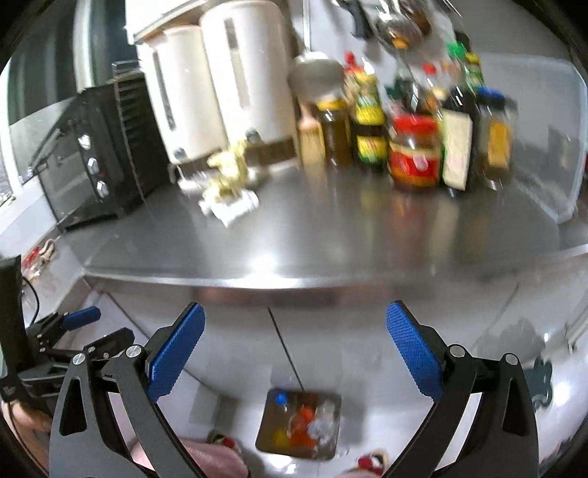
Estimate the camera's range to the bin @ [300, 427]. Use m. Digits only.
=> 0.496
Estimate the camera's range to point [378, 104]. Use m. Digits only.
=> 0.307
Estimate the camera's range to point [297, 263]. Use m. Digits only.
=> 0.222
